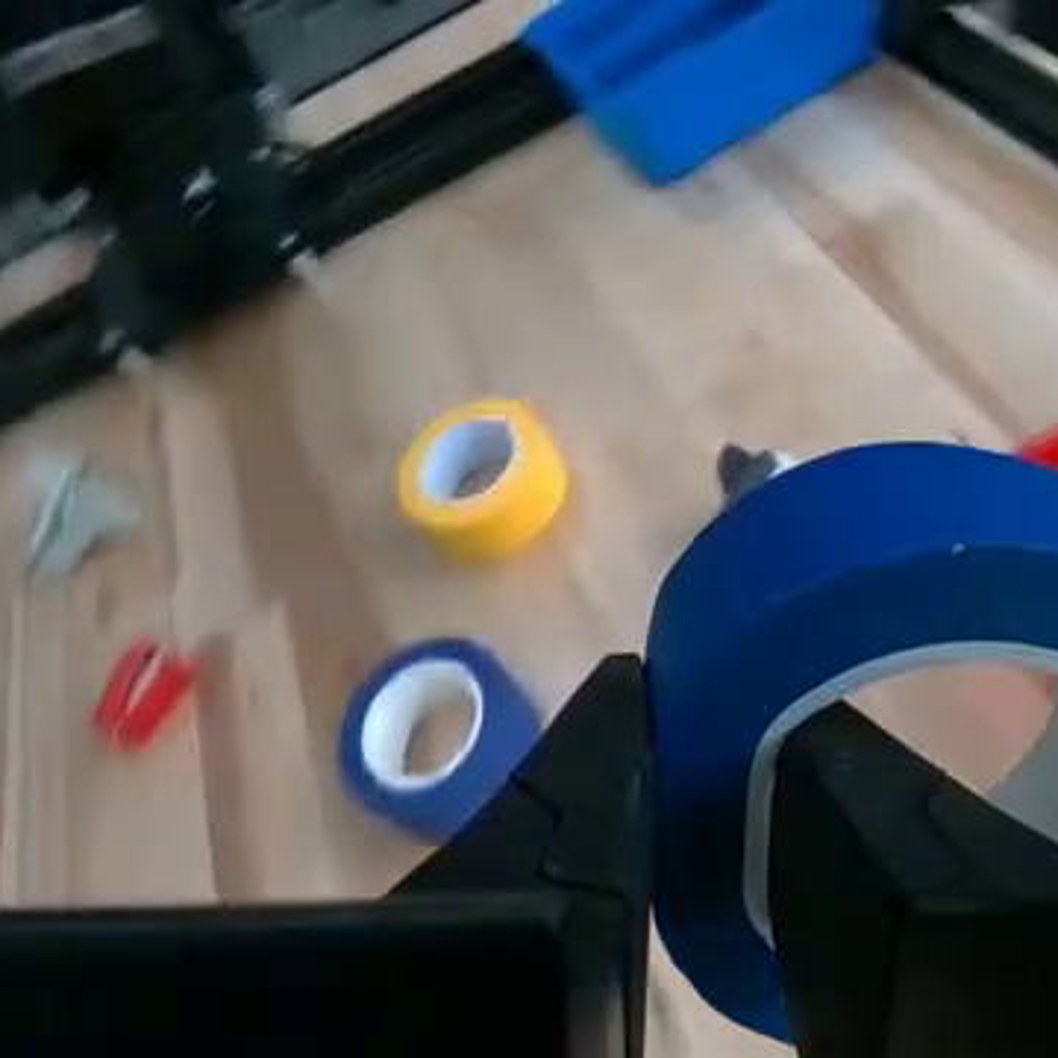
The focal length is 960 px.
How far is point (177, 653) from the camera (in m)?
0.386
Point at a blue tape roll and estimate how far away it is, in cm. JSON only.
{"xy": [439, 671], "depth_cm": 31.3}
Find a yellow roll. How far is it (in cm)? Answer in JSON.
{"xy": [477, 468], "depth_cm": 38.0}
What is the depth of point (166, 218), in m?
0.492
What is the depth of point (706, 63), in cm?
42.3
